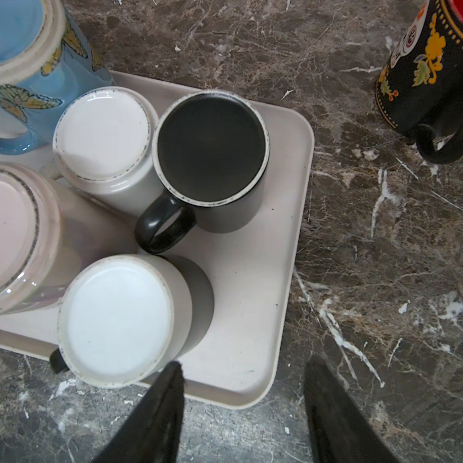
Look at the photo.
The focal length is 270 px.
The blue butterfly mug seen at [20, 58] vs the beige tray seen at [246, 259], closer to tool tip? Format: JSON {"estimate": "beige tray"}
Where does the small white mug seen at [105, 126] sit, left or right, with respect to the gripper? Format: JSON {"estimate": "left"}
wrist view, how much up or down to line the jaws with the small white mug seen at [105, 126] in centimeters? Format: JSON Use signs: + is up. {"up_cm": 5.7}
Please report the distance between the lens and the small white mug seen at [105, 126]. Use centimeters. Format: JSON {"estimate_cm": 19.8}
